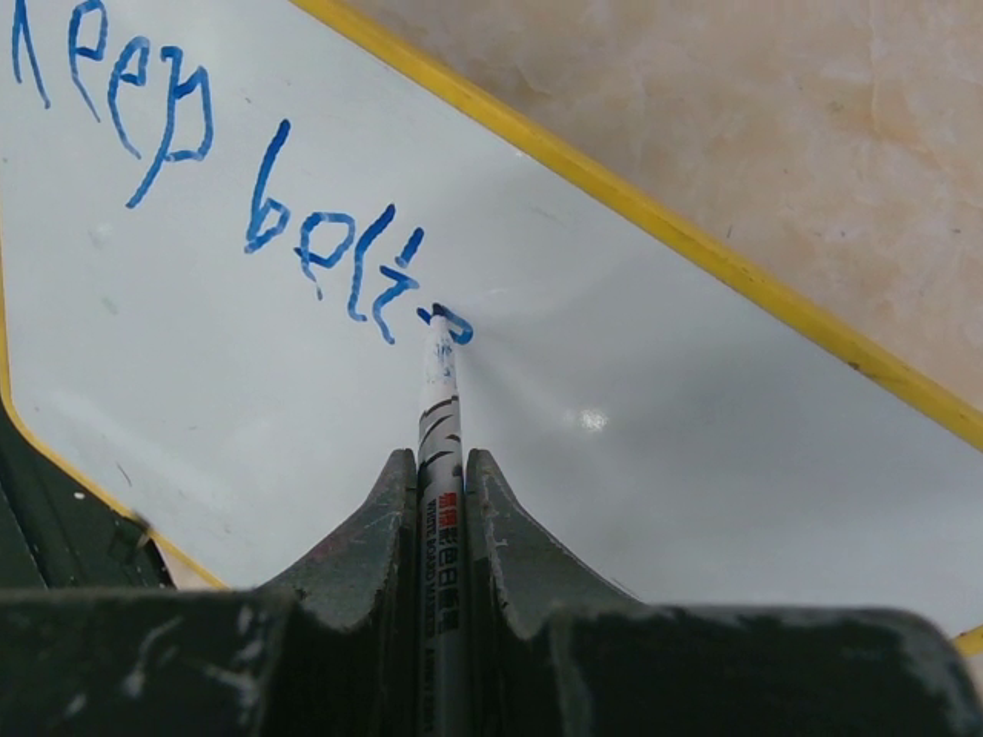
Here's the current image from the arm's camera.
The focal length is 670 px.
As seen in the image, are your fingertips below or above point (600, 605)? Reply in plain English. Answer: The fingertips appear above point (600, 605) in the image.
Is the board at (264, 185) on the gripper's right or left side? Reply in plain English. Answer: I'm going with left.
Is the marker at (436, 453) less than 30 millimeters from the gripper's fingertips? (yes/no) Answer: Yes.
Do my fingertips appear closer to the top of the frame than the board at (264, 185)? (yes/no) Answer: No.
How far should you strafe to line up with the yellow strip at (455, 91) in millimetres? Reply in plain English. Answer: 1 millimeter right, roughly.
